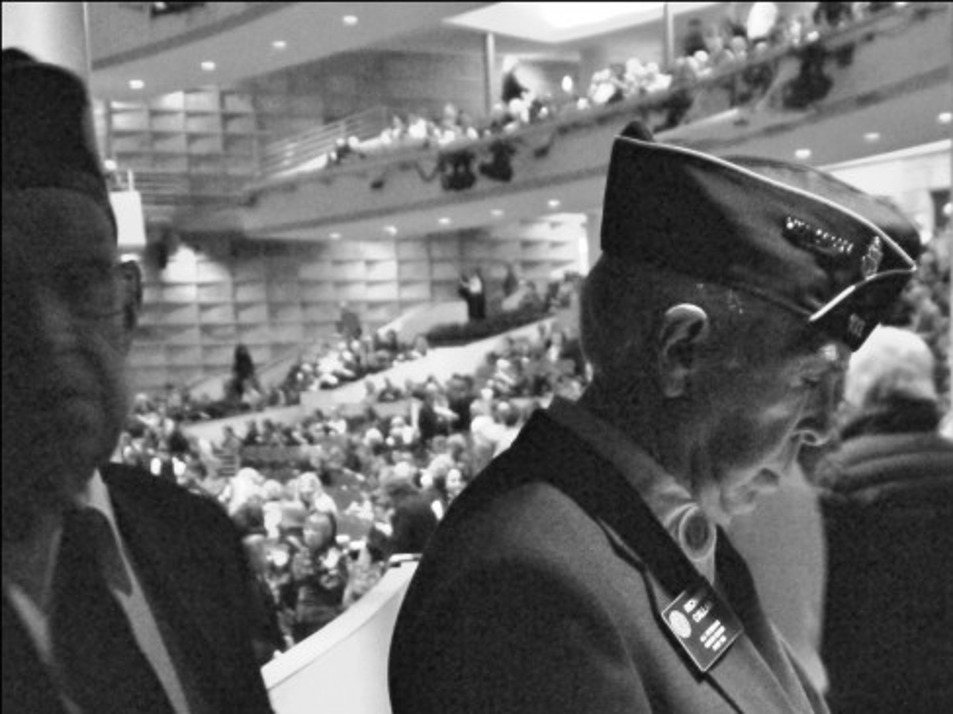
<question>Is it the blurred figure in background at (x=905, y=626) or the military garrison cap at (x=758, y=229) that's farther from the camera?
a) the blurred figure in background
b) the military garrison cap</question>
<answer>a)</answer>
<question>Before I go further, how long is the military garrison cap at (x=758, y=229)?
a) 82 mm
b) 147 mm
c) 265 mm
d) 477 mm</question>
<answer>c)</answer>
